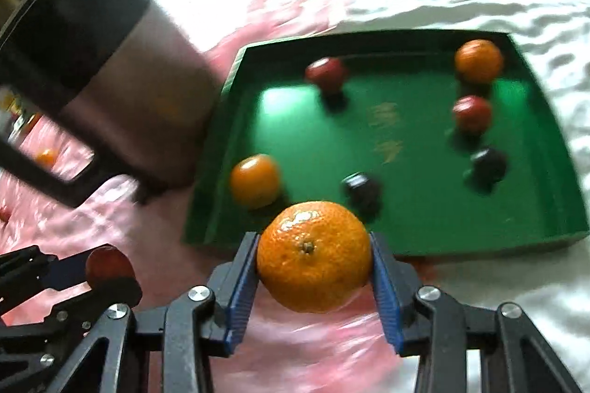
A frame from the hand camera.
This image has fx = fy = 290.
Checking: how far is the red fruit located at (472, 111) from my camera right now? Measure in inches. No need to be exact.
8
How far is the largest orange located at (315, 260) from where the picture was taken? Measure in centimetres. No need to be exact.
9
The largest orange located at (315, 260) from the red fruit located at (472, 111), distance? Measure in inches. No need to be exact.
7
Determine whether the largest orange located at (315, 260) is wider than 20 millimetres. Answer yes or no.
yes
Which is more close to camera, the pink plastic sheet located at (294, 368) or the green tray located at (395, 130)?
pink plastic sheet
